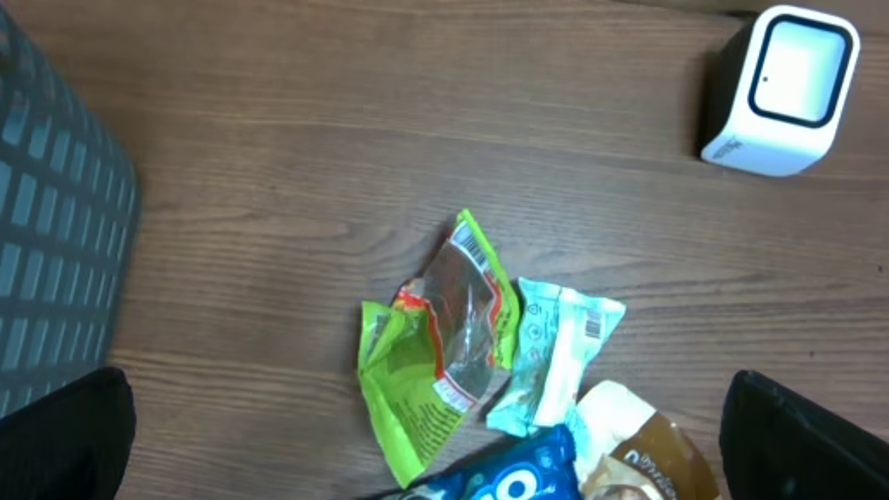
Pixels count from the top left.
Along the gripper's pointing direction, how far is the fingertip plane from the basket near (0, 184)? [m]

0.175 meters.

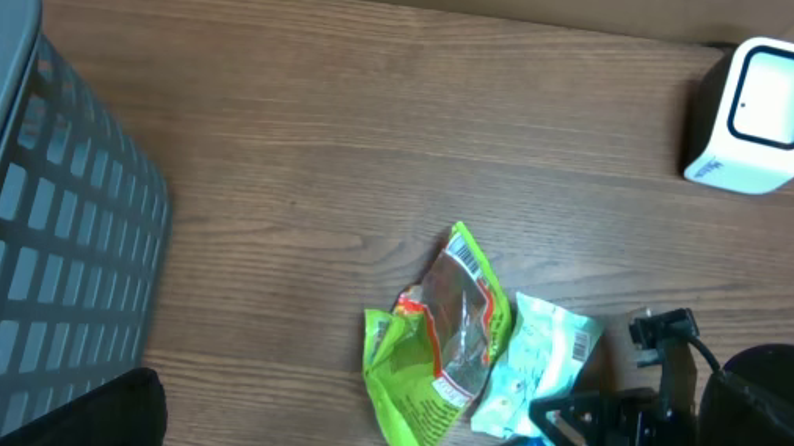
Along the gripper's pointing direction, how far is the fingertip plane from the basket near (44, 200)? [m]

0.174 meters.

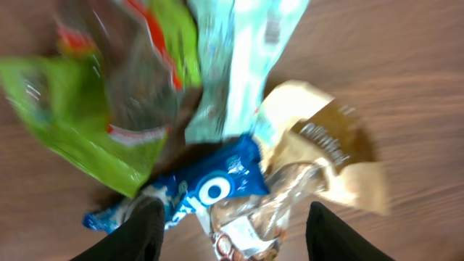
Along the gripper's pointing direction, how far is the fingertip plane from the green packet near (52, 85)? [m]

0.093 meters.

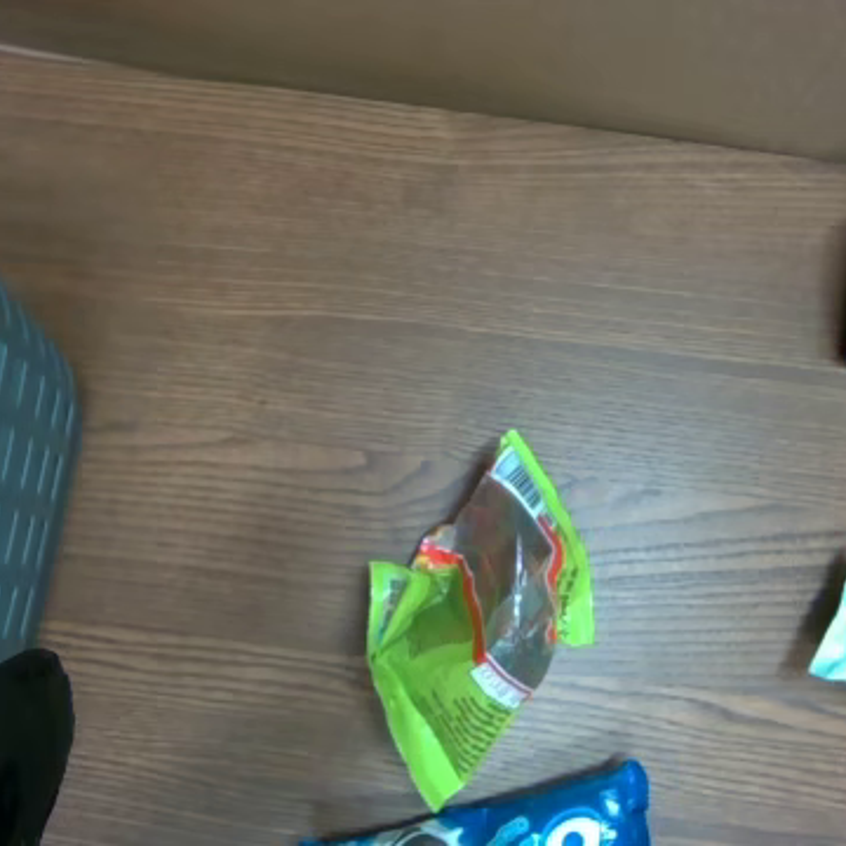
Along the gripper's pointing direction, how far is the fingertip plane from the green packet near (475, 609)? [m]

0.252 meters.

